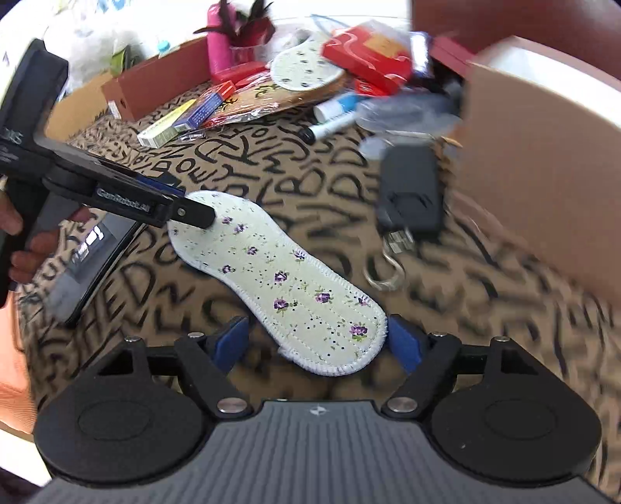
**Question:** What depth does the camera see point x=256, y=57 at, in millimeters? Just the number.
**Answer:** 503

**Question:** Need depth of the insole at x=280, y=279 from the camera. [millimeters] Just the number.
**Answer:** 166

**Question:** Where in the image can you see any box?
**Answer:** x=544, y=162

